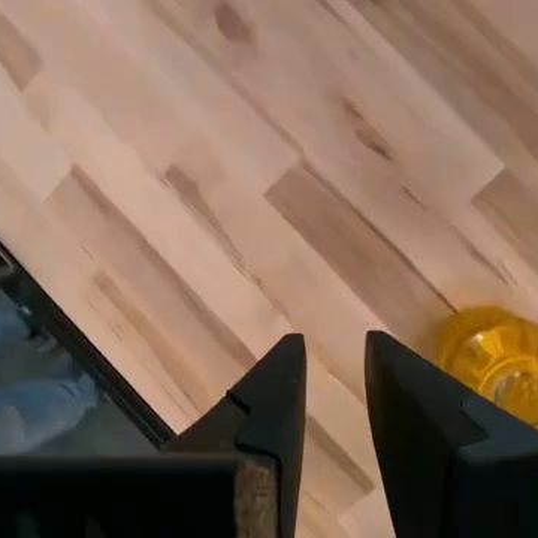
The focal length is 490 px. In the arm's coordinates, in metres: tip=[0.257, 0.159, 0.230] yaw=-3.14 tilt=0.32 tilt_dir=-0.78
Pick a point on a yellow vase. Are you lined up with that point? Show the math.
Yellow vase: at (499, 353)
Spot straight below the gripper: (383, 250)
Gap right in the image ~ 0.065 m
Gap up in the image ~ -0.043 m
Image right, in the arm's axes = (cos(yaw), sin(yaw)) = (cos(-3.14), sin(-3.14)) = (-1.000, -0.002)
Image up, in the arm's axes = (-sin(yaw), cos(yaw)) = (0.002, -1.000)
Move = gap right * image right + gap up * image up = 0.065 * (-1.000, -0.002) + (-0.043) * (0.002, -1.000) = (-0.065, 0.043) m
New position = tip + move = (0.257, 0.159) + (-0.065, 0.043) = (0.192, 0.202) m
Length of the move = sqrt((-0.065)**2 + 0.043**2) = 0.078 m
Lined up (within 0.02 m)? 0.078 >= 0.02, so no
